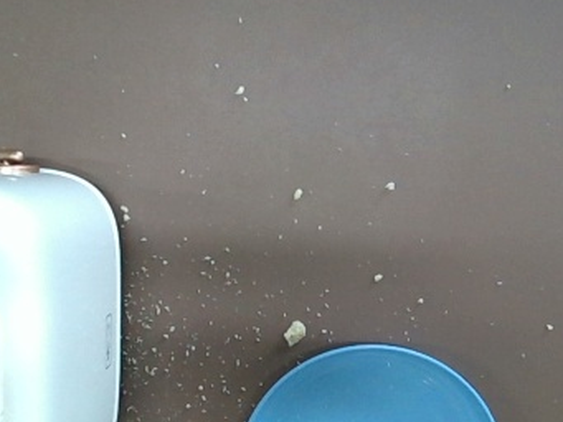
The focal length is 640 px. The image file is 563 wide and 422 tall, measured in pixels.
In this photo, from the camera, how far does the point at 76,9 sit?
46.2cm

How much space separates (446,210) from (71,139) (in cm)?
28.1

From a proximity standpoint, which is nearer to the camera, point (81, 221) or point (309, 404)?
point (81, 221)

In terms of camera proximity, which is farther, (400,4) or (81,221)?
(400,4)

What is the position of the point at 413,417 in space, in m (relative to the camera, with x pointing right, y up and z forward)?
(0.099, -0.156, 0.479)

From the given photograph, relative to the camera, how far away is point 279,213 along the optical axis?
1.556ft

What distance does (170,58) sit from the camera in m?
0.47

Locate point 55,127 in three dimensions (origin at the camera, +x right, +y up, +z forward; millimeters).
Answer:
(-166, 61, 469)

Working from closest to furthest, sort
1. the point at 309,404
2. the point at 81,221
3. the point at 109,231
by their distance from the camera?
the point at 81,221, the point at 109,231, the point at 309,404

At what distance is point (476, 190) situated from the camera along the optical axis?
1.547 feet

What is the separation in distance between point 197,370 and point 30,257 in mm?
197

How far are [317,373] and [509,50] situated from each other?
0.899 feet

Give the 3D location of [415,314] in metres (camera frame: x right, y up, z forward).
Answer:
(0.101, -0.078, 0.480)

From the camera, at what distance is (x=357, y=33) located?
1.516 feet

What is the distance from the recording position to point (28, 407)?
1.068 ft

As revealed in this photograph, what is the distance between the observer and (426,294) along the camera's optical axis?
1.570 ft

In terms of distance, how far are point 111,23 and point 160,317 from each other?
0.22 meters

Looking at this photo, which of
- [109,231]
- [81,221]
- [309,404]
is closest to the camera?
[81,221]

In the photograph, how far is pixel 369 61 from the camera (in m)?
0.46

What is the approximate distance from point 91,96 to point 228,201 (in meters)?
0.13

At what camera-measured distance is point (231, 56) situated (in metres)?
0.46

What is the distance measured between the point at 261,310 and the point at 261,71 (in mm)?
177

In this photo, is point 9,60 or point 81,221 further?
point 9,60
